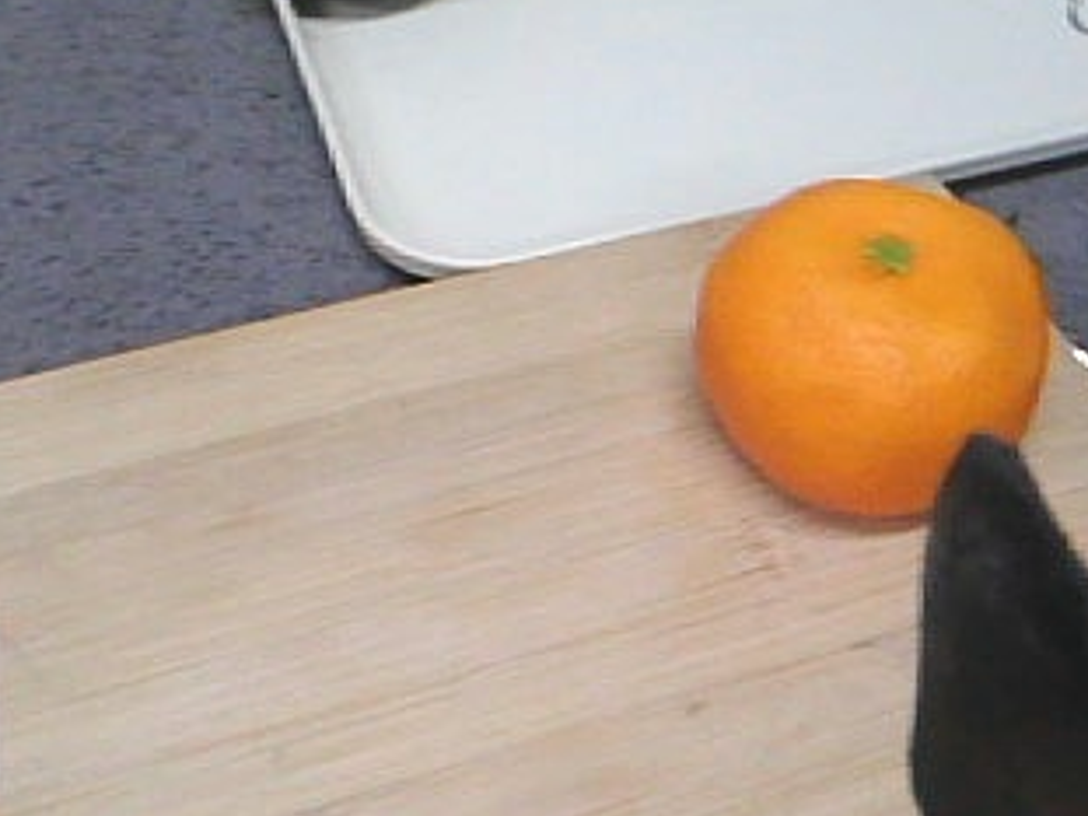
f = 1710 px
Determine the distance from the cutting board at (x=439, y=705) to the orange at (x=876, y=313). Answer in inches. Roughly is fine. Don't use digits.
Five inches.
Set the gripper width for the orange at (x=876, y=313): how wide is it? Answer in inches. Roughly is fine. Don't use digits.
Three inches.
What is the depth value of the orange at (x=876, y=313)? Answer in inches. Roughly is fine. Don't use digits.
Fourteen inches.
If I'm looking through this camera, how far away is the cutting board at (x=439, y=705)? Answer in inches. Roughly is fine. Don't use digits.
Thirteen inches.
